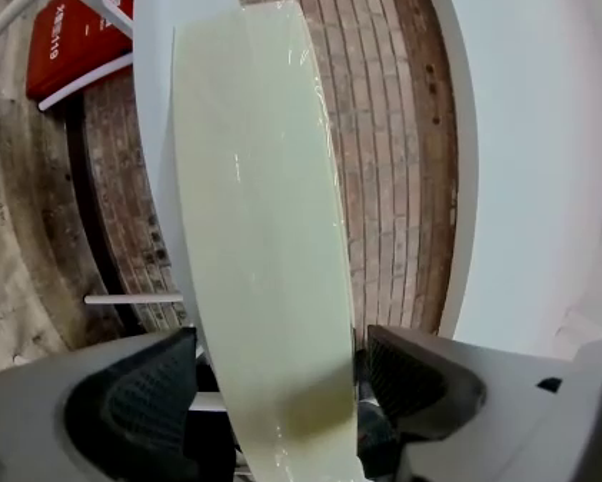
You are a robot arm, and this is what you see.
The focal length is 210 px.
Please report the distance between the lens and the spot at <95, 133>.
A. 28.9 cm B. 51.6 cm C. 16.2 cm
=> B. 51.6 cm
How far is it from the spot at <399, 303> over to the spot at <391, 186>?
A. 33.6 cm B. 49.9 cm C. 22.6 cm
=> B. 49.9 cm
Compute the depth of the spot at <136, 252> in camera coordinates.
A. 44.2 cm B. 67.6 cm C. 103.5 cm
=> B. 67.6 cm
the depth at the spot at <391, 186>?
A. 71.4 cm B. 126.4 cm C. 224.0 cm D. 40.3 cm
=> A. 71.4 cm
